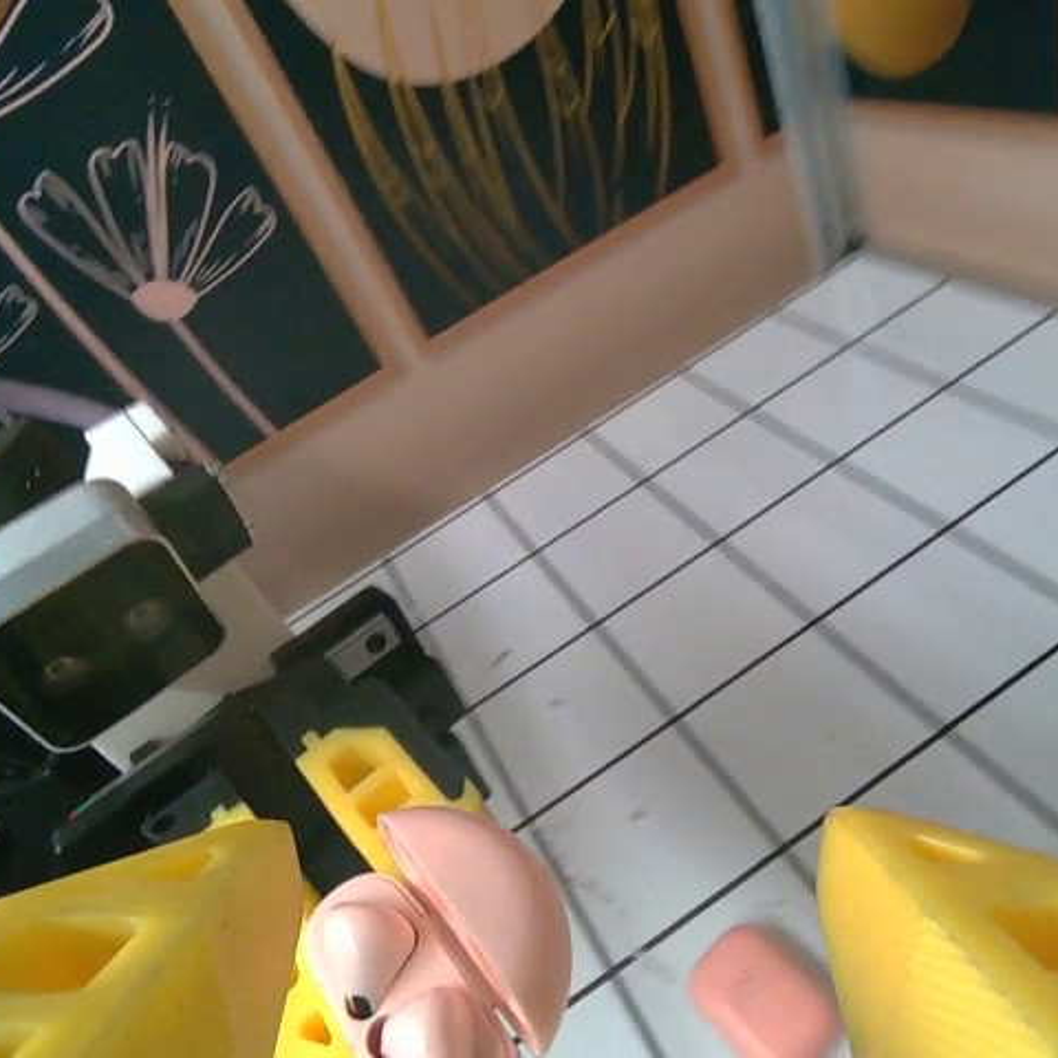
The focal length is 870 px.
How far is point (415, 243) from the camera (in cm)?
69.6
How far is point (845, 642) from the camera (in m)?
0.49
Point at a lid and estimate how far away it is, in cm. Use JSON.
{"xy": [488, 887], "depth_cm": 13.4}
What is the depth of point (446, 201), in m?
0.69
